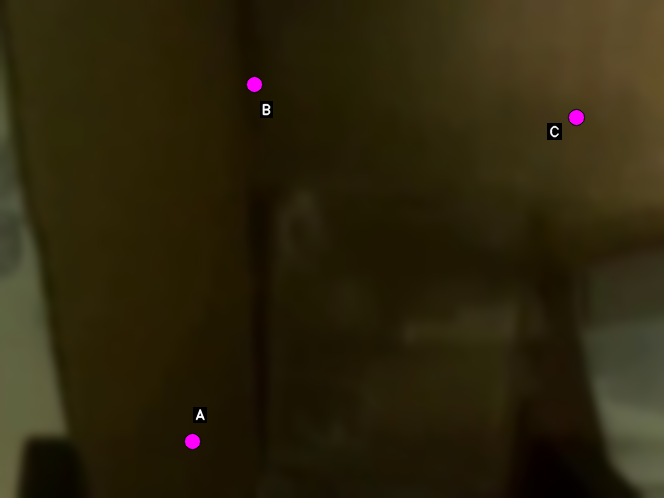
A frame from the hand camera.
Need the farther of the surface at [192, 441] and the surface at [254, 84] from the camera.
The surface at [254, 84].
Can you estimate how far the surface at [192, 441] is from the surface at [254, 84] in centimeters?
6.9 cm.
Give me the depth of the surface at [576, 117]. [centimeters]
22.2 cm.
